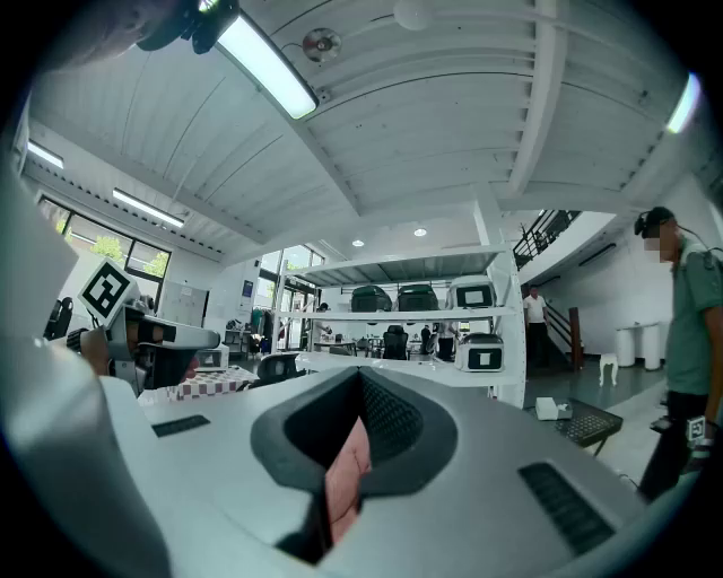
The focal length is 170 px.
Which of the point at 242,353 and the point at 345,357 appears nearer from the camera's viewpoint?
the point at 345,357

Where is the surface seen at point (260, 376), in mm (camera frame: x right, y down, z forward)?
(-613, 542, 860)

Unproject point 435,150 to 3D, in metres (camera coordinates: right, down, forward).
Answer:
(0.666, -1.244, 1.250)

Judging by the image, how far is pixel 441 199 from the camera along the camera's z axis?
5.528 ft

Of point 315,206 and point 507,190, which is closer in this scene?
point 507,190

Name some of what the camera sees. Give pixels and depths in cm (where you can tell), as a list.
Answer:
- person (690,362)
- seat (346,475)
- shelf (406,317): 108.0 cm

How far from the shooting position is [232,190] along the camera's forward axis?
66.00 inches

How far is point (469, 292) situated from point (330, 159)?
1.68 metres

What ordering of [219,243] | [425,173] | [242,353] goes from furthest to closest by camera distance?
1. [242,353]
2. [219,243]
3. [425,173]

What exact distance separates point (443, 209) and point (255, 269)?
4.90 meters

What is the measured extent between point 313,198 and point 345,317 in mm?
1600

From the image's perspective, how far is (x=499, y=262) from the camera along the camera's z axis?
126.3 cm

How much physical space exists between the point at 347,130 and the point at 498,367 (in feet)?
6.99

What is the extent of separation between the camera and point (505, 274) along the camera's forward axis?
119.4 cm

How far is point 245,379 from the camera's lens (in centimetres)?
131.1

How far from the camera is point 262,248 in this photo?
284.9cm

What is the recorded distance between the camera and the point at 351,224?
6.867 feet

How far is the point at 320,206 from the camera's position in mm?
2113
